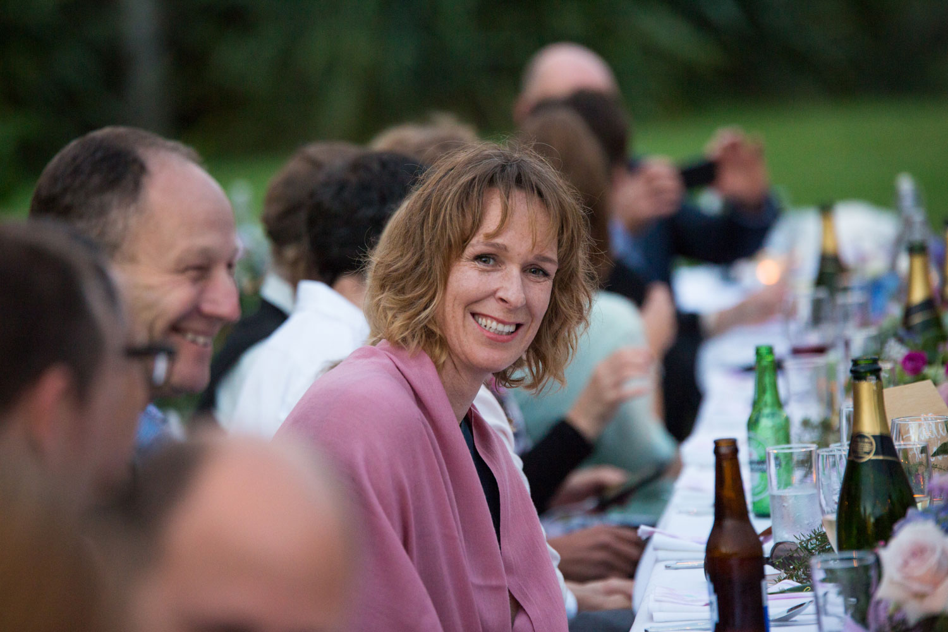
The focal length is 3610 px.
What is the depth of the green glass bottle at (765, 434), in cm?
399.1
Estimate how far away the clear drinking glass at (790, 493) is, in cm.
367.4
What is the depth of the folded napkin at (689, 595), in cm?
361.0
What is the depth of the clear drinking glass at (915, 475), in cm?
354.6
